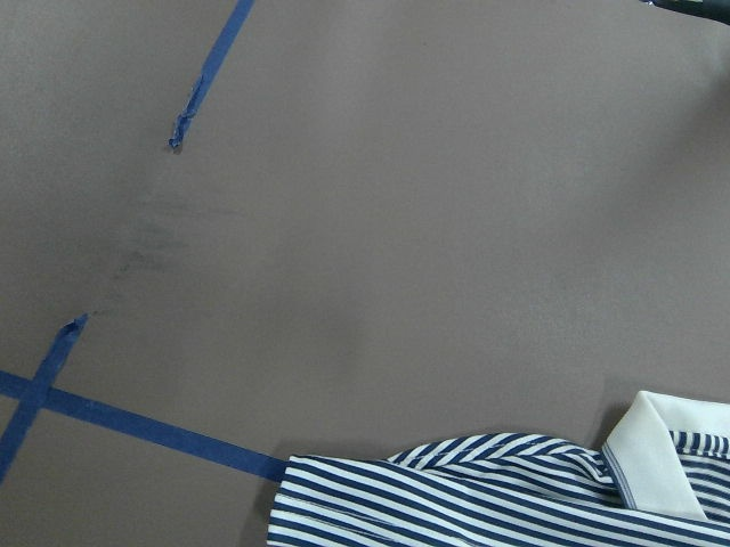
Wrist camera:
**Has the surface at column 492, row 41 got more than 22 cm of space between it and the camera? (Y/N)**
Y.

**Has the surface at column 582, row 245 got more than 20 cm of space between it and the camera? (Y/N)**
Y.

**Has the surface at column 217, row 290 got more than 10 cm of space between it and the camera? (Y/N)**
Y.

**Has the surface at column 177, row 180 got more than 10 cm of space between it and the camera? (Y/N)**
Y.

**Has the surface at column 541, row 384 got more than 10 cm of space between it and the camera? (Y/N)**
Y.

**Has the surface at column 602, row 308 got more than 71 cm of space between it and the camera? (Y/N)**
N.

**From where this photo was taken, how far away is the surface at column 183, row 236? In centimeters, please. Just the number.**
28.8

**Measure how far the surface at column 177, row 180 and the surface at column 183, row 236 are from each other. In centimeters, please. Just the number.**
3.5

